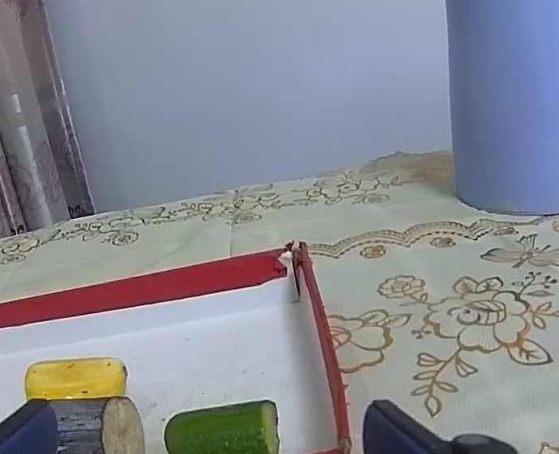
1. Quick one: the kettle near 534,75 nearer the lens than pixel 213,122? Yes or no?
Yes
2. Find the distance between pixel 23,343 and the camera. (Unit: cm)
About 35.2 cm.
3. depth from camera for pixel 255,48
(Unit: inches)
It's 45.4 in away.
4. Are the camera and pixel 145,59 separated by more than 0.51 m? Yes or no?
Yes
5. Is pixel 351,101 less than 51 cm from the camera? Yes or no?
No
